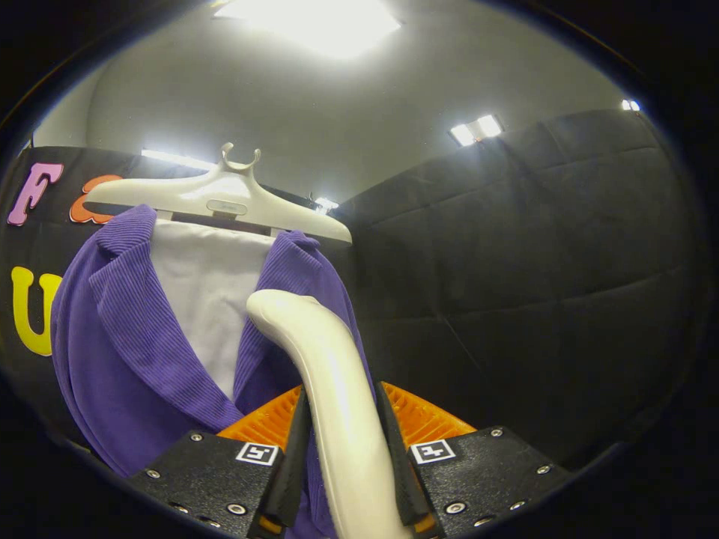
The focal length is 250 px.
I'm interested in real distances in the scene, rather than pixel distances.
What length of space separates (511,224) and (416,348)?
47.4 cm

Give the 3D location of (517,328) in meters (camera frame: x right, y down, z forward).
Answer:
(0.374, 0.152, 0.477)

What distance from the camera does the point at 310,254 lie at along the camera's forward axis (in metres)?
0.281

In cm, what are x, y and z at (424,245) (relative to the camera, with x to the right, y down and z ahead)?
(20.2, -8.8, 74.4)

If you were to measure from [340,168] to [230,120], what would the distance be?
1381 mm

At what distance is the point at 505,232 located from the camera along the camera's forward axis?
0.558 metres

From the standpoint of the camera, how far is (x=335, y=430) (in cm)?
8.3

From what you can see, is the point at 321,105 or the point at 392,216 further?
the point at 321,105

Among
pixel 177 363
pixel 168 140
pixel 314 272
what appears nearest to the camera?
pixel 177 363

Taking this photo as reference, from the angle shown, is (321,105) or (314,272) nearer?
(314,272)

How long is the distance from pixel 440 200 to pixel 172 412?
847 millimetres

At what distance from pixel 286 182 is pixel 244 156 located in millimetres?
693

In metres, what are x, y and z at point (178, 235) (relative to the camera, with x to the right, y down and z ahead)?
(-0.186, -0.043, 0.202)

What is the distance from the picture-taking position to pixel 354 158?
7.946 ft

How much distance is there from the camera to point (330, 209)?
1.210m

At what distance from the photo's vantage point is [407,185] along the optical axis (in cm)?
87.6

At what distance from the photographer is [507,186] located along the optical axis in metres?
0.571

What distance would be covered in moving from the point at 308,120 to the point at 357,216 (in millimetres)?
1551

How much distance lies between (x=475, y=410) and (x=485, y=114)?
8.448ft

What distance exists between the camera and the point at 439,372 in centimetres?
58.2

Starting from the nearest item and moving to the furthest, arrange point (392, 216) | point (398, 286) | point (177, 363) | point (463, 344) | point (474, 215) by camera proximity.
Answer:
point (177, 363), point (463, 344), point (474, 215), point (398, 286), point (392, 216)

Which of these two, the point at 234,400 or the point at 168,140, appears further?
the point at 168,140

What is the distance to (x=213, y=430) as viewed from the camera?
129 mm
